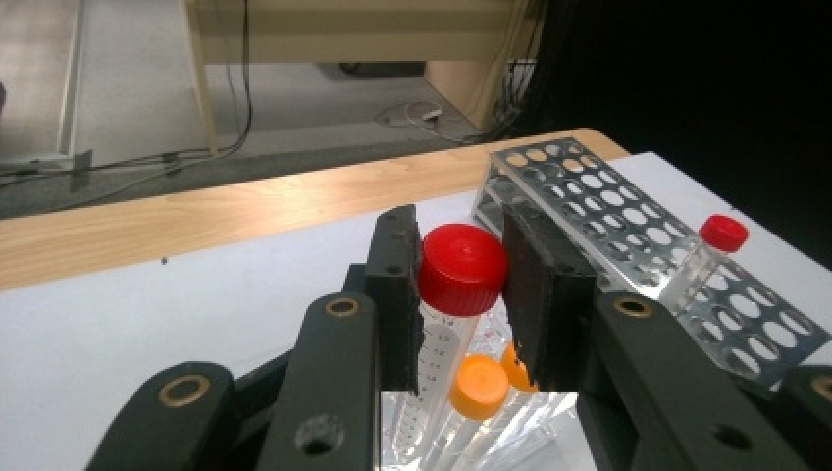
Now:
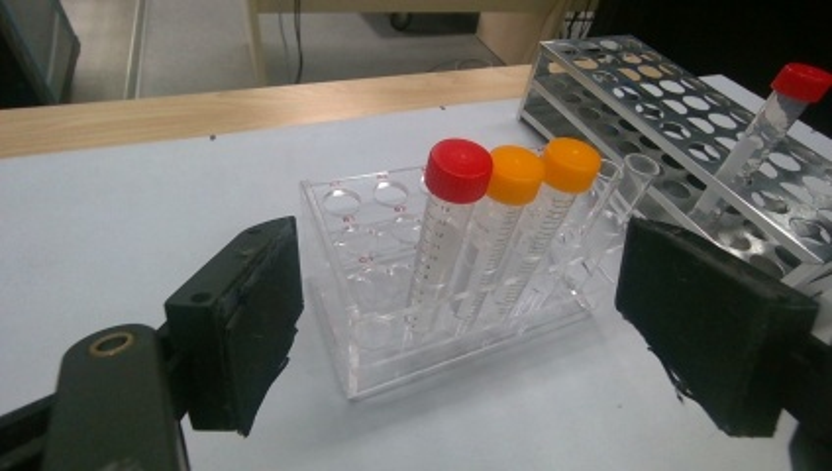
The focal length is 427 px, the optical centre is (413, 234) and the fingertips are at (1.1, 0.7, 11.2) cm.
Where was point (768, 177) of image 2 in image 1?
[702, 302]
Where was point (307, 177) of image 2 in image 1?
[267, 304]
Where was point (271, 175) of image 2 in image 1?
[229, 304]
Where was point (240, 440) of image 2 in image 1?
out of view
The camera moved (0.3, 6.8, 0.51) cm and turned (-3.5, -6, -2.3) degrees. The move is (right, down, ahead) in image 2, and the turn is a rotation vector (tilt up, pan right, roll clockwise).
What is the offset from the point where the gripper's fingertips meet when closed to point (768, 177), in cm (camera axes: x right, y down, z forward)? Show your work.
Match in image 1: (702, 302)
Lens distortion: small
Corrected for the turn = (702, 302) rotated by (3.5, 6, 2.3) degrees = (767, 293)
Shift in y = 293 - 177 = 116 px
Pixels from centre = 293 - 234 = 59 px
Depth = (focal length · move down - pixels from centre · move ahead) / shift = (427 · 6.8 - 59 · 0.51) / 116 = (2903.6 - 30.09) / 116 = 2873.51 / 116 = 24.8 cm
Right of the camera ≈ 20.9 cm
Down from the camera ≈ -3.3 cm
From the fingertips = (right, down, depth) - fingertips = (20.9, -3.3, 24.8) - (1.1, 0.7, 11.2) = (19.8, -4.0, 13.6) cm
Would the fingertips close on that exact spot? no
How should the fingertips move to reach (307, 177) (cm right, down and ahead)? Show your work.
Match in image 1: (267, 304)
Lens distortion: small
Corrected for the turn = (267, 304) rotated by (3.5, 6, 2.3) degrees = (314, 271)
Shift in y = 271 - 177 = 94 px
Pixels from centre = 271 - 234 = 37 px
Depth = (focal length · move down - pixels from centre · move ahead) / shift = (427 · 6.8 - 37 · 0.51) / 94 = (2903.6 - 18.87) / 94 = 2884.73 / 94 = 30.7 cm
Right of the camera = (x - centre x) · depth / focal length = (307 - 413) · 30.7 / 427 = -7.6 cm
Down from the camera = (y - centre y) · depth / focal length = (177 - 234) · 30.7 / 427 = -4.1 cm
From the fingertips = (right, down, depth) - fingertips = (-7.6, -4.1, 30.7) - (1.1, 0.7, 11.2) = (-8.7, -4.8, 19.5) cm
Would the fingertips close on that exact spot? no
